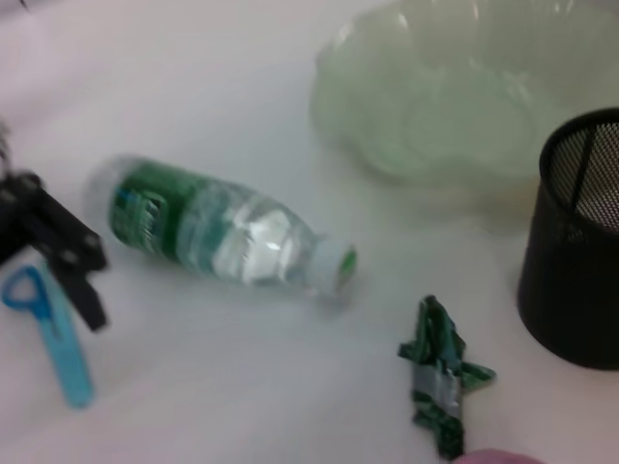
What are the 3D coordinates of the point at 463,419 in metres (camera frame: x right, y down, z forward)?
(0.073, 0.092, 0.293)

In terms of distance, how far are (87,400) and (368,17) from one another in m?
0.33

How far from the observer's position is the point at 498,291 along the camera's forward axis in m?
0.34

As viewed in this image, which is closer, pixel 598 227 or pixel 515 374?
pixel 598 227

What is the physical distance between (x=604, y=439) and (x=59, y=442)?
0.905 ft

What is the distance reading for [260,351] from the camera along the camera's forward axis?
0.34m

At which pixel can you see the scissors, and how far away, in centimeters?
(53,328), 36.0 centimeters

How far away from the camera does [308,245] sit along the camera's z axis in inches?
12.96

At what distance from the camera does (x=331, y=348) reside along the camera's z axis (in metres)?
0.33

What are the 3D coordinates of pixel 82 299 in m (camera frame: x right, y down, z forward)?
(-0.106, 0.030, 0.268)

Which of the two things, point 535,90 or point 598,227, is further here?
point 535,90

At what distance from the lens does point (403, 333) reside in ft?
1.08

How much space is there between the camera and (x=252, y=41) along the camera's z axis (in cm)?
56.4

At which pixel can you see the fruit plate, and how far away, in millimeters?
(456, 86), 459 millimeters

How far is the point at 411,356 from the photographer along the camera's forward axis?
31.6cm

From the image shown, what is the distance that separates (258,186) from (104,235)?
111 millimetres

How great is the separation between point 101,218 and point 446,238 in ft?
0.72

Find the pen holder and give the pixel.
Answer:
[580, 243]

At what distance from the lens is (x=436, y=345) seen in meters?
0.30

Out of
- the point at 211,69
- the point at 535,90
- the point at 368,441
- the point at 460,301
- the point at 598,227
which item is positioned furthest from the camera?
the point at 211,69

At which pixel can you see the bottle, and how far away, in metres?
(223,233), 0.331 metres
